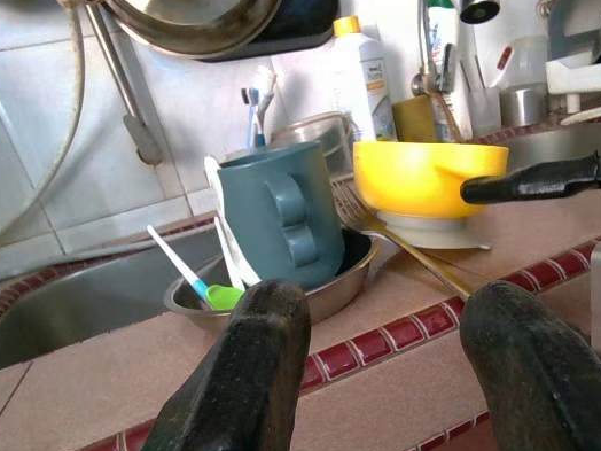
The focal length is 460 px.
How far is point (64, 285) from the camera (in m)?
0.594
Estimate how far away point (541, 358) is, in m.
0.070
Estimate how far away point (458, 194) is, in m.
0.286
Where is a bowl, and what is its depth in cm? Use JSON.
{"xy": [407, 179], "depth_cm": 28.9}
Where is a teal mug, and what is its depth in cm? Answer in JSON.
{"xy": [279, 202], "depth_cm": 25.4}
